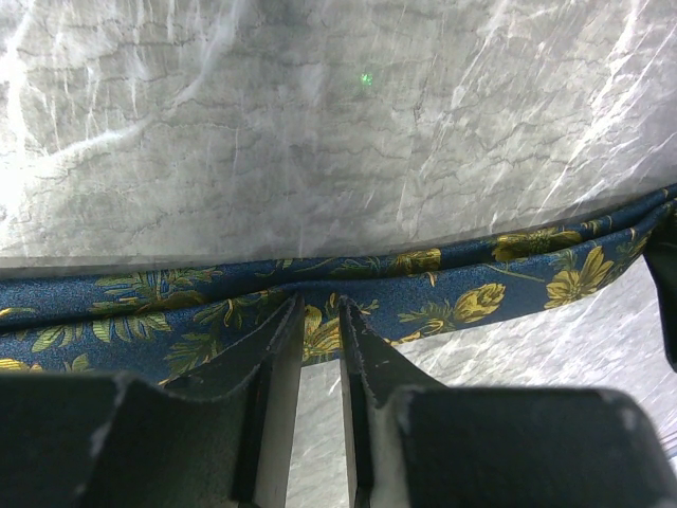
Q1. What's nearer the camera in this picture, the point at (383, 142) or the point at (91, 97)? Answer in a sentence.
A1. Looking at the point at (383, 142) and the point at (91, 97), what sits nearer the lens is the point at (91, 97).

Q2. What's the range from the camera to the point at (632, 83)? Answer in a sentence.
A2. Along the camera's viewing axis, the point at (632, 83) is 174 millimeters out.

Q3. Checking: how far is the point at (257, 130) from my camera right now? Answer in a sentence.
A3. The z-distance from the camera to the point at (257, 130) is 119 millimeters.

